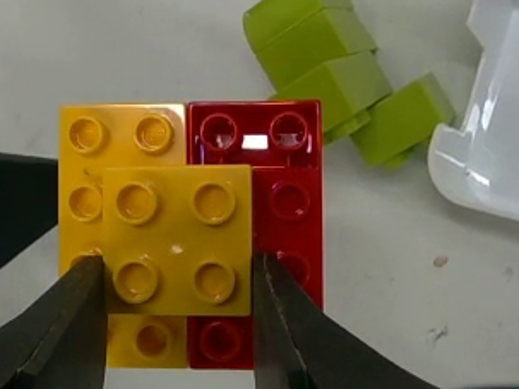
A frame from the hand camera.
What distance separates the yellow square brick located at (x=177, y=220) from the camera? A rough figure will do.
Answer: 14 cm.
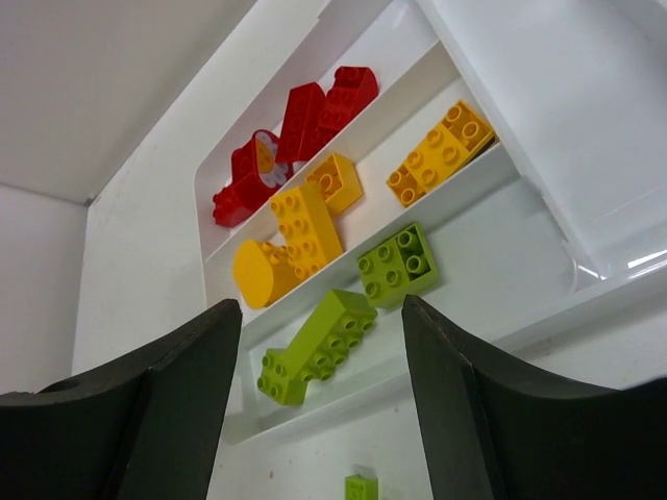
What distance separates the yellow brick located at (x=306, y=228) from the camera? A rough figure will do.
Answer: 27 cm.
